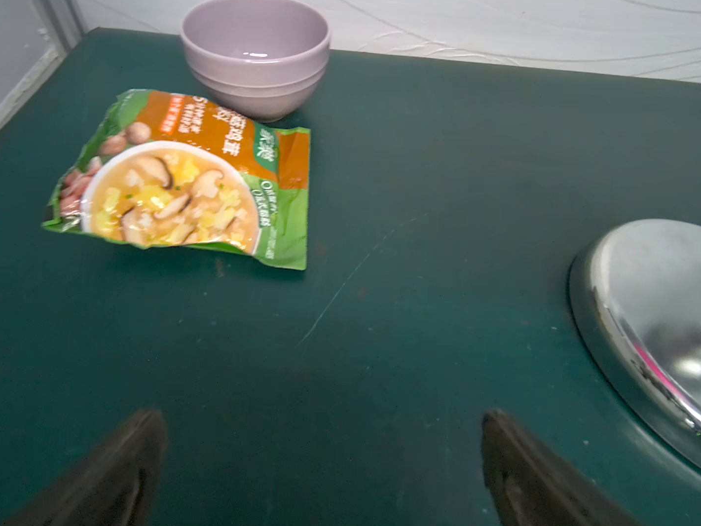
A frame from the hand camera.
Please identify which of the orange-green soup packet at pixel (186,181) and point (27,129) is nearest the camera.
The nearer one is the orange-green soup packet at pixel (186,181).
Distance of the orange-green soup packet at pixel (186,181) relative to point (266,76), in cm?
9.0 cm or so.
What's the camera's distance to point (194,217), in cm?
I'd estimate 18.5 cm.
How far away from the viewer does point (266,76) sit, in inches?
8.5 in or so.
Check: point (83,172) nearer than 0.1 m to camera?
nope
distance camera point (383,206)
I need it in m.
Somewhere near 0.243 m.
